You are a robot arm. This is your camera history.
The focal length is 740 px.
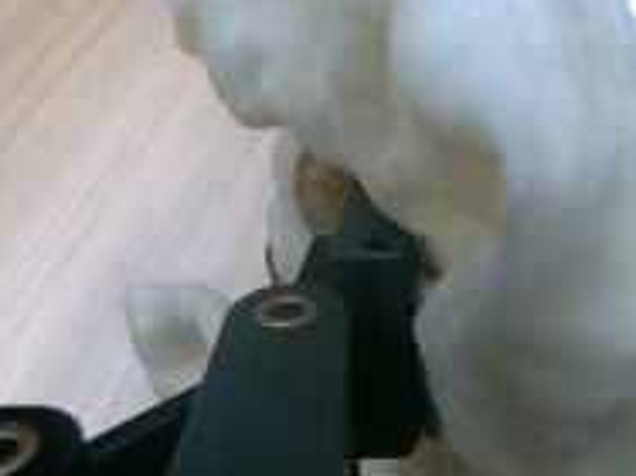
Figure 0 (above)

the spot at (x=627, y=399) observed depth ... 2.6 inches
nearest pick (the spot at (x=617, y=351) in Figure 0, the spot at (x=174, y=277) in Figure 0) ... the spot at (x=617, y=351) in Figure 0
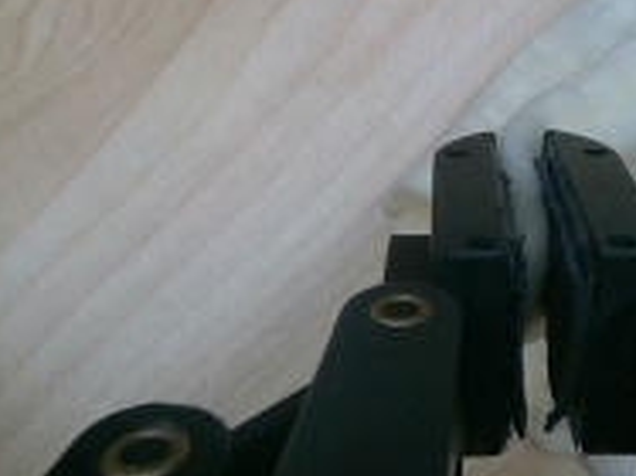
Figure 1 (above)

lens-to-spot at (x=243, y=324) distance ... 6.2 inches
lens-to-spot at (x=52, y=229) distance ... 6.8 inches
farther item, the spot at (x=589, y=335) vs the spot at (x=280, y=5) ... the spot at (x=280, y=5)
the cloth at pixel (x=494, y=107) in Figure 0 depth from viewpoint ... 2.5 inches
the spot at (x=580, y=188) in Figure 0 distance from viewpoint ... 2.4 inches
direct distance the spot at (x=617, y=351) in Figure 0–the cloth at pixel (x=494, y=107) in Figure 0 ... 1.0 inches
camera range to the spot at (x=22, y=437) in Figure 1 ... 6.4 inches
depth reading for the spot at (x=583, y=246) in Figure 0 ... 2.5 inches
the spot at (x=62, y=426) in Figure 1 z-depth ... 6.3 inches
